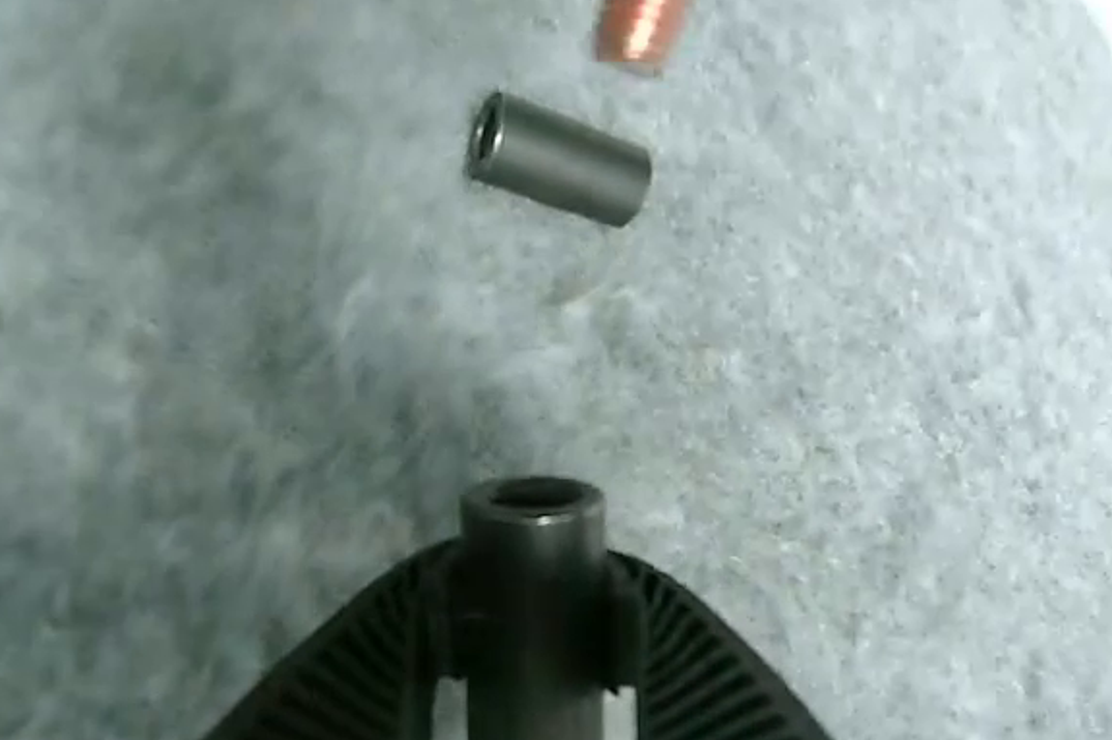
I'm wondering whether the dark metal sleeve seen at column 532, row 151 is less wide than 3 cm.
Yep.
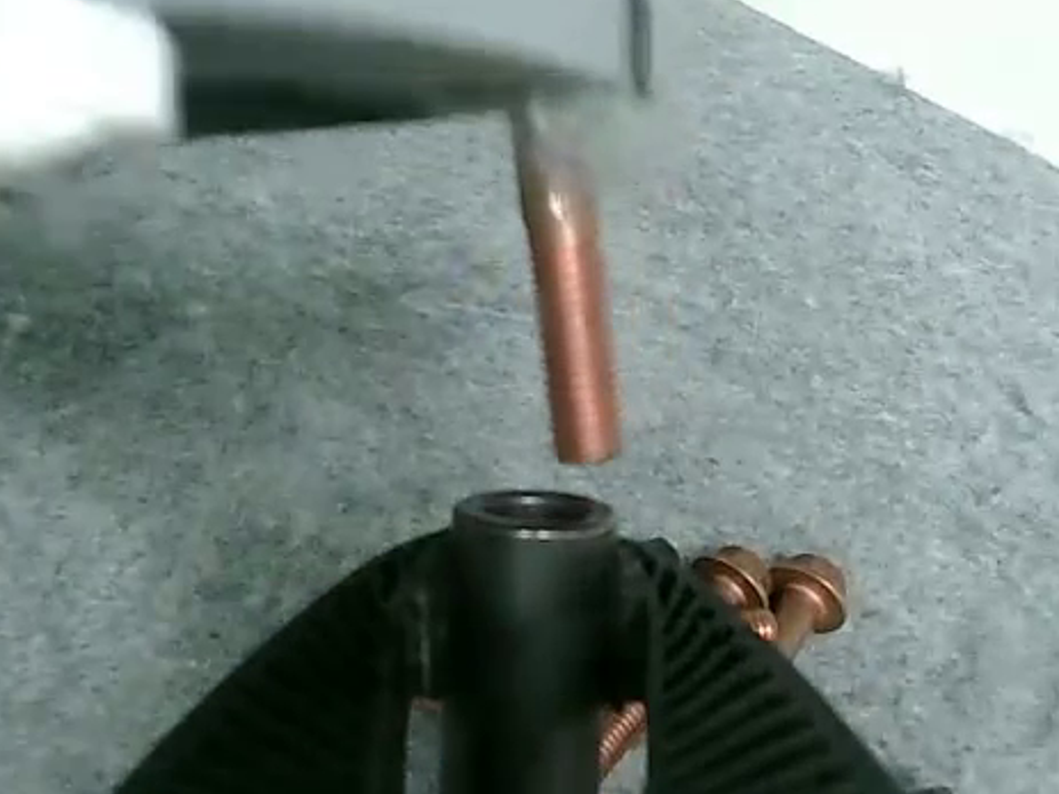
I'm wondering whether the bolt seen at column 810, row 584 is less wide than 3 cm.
Yep.
